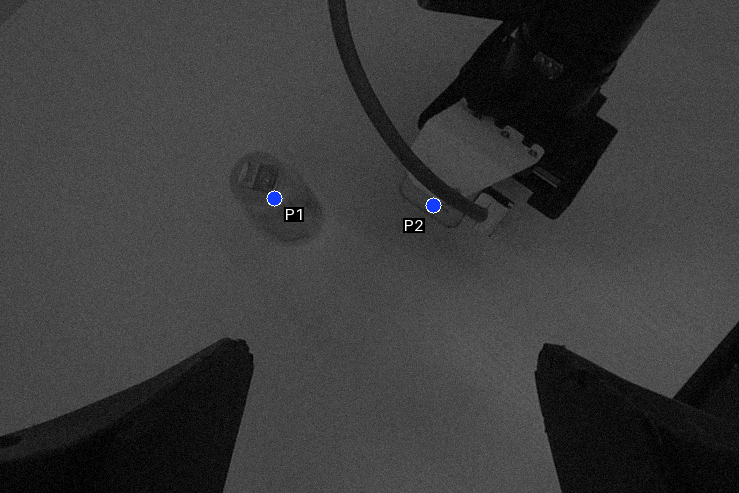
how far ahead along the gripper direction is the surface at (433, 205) Roughly 13.1 cm.
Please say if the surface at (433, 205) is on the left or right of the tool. Right.
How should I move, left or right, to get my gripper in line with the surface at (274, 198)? The answer is left.
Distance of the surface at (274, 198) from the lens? It's about 34.0 cm away.
